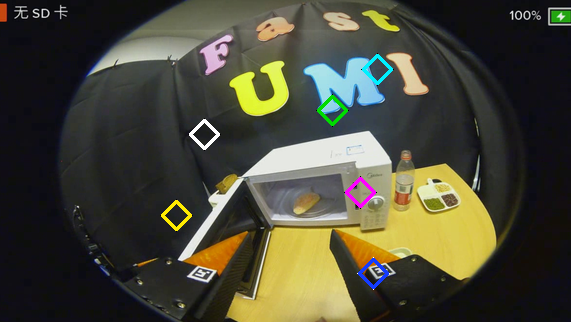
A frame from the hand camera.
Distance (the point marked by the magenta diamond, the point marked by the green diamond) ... 51.4 centimeters.
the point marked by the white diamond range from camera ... 91.9 centimeters.
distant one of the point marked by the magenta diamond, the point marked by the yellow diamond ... The point marked by the yellow diamond.
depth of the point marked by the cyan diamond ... 53.5 centimeters.
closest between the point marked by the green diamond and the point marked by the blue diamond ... The point marked by the blue diamond.
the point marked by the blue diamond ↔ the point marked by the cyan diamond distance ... 84.7 centimeters.
